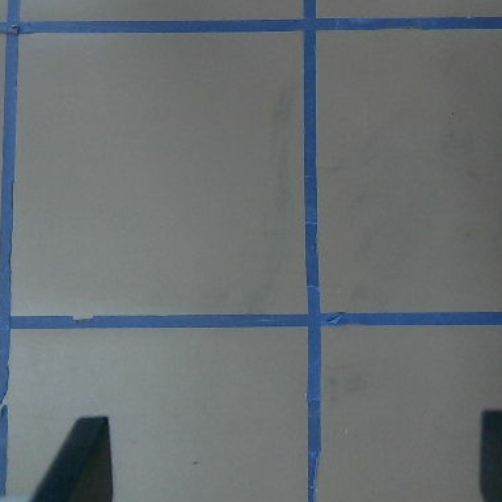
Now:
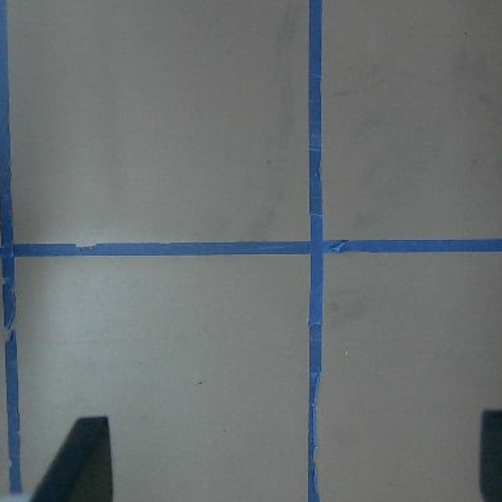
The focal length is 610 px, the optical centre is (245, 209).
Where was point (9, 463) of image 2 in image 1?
out of view
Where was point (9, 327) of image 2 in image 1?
[1, 402]
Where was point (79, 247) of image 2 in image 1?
[76, 319]
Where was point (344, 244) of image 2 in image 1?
[341, 317]
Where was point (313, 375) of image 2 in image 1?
[312, 454]
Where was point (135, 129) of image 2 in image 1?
[136, 202]
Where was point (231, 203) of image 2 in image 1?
[228, 276]
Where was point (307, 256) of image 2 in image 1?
[304, 329]
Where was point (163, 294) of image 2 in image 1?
[159, 368]
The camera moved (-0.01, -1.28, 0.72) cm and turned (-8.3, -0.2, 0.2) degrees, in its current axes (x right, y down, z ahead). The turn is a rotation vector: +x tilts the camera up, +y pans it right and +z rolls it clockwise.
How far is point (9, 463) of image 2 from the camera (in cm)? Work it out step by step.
Same point in image 1: out of view, so can't triangulate
Depth ≈ 49.5 cm
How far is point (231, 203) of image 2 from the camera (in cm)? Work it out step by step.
Same point in image 1: (228, 276)
Lens distortion: small
Without the rotation = (228, 276) rotated by (8.3, 0.2, -0.2) degrees = (230, 187)
Parallax in y = 187 - 203 = -16 px
Pixels from centre = 187 - 209 = -22 px
Depth = (focal length * move down - pixels from centre * move ahead) / parallax = (610 * (-1.28) - (-22) * 0.72) / (-16) = (-780.8 - (-15.84)) / (-16) = -764.96 / (-16) = 47.8 cm
